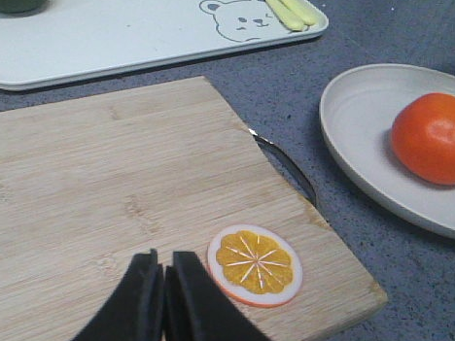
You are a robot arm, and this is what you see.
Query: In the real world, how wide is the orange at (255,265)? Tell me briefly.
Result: About 5.8 centimetres.
